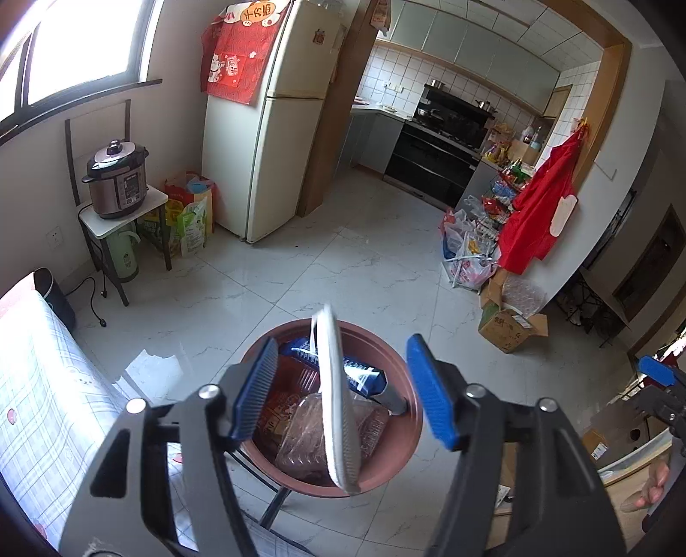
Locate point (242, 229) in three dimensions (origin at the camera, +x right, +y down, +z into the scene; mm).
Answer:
(-591, -269, 1466)

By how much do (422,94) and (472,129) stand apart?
75.4 centimetres

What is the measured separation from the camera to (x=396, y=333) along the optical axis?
137.3 cm

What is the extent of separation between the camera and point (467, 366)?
4.369 feet

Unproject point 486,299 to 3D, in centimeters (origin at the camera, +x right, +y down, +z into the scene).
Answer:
(104.4, 17.4, 171.8)

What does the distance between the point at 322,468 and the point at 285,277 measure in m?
1.218

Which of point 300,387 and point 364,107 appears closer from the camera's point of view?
point 300,387

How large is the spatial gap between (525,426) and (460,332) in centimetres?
163.5

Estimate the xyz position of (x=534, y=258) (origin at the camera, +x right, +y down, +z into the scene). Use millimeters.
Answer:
(1252, -113, 1390)

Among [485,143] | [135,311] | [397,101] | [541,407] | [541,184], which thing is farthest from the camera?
[397,101]

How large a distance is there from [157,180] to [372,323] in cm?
150.9

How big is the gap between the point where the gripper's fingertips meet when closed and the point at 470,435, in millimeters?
81

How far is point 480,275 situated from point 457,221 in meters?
0.687

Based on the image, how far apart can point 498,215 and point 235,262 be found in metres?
2.193

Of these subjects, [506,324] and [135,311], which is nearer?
[135,311]

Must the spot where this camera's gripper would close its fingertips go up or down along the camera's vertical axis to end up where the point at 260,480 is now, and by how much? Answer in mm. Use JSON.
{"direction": "down", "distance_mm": 631}

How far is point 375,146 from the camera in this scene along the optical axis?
2782 millimetres

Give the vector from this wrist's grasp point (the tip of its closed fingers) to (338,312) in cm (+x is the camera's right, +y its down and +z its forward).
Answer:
(-2.6, 15.8, 123.4)

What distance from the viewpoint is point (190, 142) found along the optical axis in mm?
1262

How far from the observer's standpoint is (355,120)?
219.2cm

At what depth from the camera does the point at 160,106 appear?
0.920 m

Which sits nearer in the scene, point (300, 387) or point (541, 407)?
point (541, 407)

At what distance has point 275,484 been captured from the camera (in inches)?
25.07

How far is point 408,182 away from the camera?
9.488 ft

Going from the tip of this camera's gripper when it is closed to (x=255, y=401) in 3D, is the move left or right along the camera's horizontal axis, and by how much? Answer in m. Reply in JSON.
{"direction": "left", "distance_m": 0.032}

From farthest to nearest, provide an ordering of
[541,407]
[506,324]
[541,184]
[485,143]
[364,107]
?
1. [485,143]
2. [364,107]
3. [506,324]
4. [541,184]
5. [541,407]

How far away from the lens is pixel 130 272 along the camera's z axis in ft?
3.422
